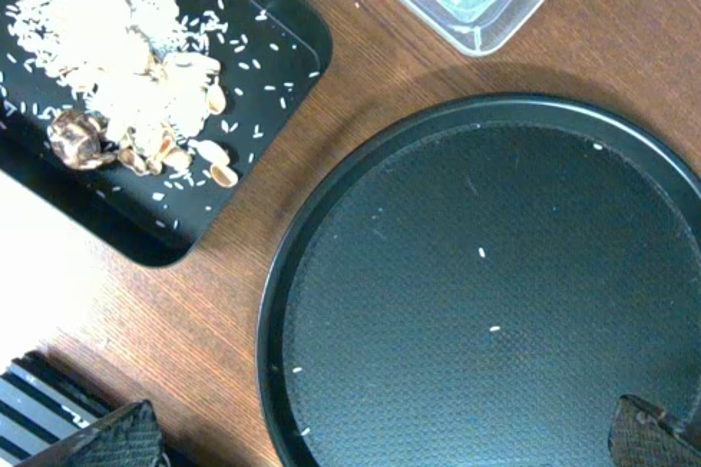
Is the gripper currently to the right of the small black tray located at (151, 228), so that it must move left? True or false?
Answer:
True.
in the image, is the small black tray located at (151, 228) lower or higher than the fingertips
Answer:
Higher.
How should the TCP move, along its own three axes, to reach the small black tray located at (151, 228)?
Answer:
Left 16.4 centimeters, down 4.9 centimeters, forward 22.3 centimeters.
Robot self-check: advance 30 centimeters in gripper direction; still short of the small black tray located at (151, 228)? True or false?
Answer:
False.
